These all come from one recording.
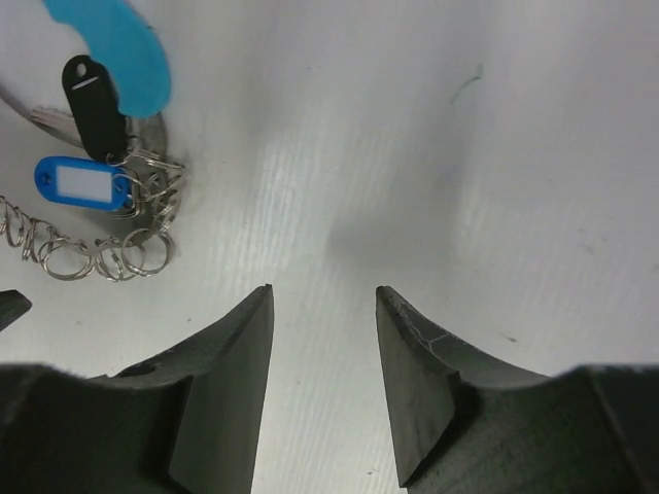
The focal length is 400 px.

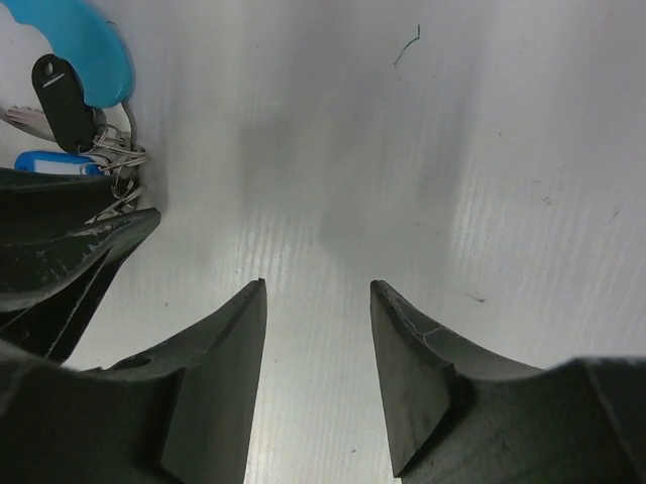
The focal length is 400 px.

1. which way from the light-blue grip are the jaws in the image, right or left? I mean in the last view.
Right
